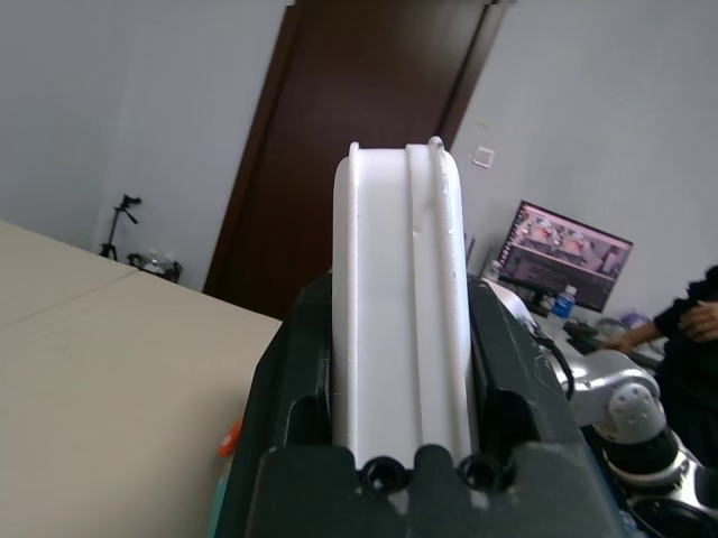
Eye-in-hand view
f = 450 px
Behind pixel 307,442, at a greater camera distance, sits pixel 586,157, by 2.1 m.
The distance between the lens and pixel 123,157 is 2.2 m.
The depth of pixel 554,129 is 2.1 m.
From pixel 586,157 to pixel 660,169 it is 0.4 m.
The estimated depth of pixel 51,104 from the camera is 1.7 m.
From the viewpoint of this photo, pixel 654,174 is 2.2 m away.
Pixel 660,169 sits 2.2 m from the camera.
